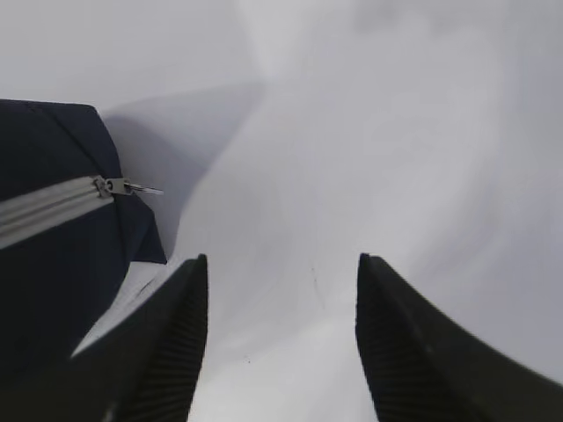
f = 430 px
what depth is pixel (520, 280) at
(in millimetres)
About 292 mm.
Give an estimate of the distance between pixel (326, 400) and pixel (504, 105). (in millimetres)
About 239 mm.
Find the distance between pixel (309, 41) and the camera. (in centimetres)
About 31.3 cm.
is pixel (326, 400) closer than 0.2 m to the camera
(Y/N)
N.
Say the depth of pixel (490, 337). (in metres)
About 0.294 m.
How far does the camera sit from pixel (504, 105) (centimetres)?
About 29.7 cm.
